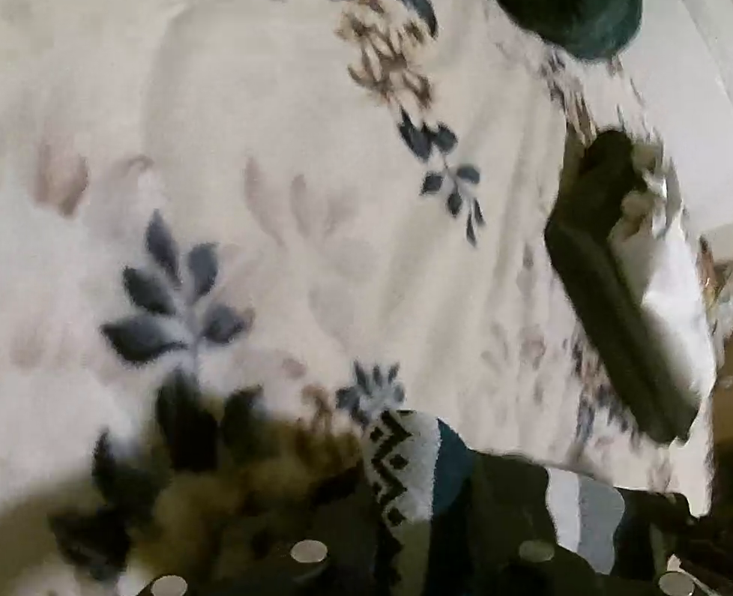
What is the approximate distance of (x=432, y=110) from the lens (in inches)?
10.73

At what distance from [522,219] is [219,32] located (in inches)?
9.48

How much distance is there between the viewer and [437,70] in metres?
0.29

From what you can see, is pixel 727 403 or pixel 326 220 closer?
pixel 326 220

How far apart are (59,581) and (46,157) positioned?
128mm

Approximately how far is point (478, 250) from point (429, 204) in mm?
47

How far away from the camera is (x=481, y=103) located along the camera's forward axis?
12.58 inches

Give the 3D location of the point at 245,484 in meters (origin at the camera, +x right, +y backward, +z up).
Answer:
(-0.043, -0.145, -0.063)

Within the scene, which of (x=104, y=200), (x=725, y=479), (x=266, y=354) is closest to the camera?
(x=104, y=200)

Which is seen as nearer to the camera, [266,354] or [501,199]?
[266,354]

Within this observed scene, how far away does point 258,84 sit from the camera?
0.602ft

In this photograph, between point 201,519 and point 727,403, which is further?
point 727,403

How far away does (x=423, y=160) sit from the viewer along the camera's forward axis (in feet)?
0.83

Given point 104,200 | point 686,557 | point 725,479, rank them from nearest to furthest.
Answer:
point 104,200, point 686,557, point 725,479

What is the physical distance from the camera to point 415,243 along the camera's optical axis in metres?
0.23

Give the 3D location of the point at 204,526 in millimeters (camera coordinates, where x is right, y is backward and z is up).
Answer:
(-55, -131, -73)

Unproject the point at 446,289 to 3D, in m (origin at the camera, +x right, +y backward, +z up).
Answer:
(0.042, -0.241, 0.005)

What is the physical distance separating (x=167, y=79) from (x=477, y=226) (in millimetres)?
195

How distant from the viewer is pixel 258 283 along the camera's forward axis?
168mm

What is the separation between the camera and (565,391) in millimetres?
312

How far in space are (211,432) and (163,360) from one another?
0.03m

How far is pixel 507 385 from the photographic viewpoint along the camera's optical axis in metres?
0.26

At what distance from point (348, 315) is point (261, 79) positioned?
113 mm
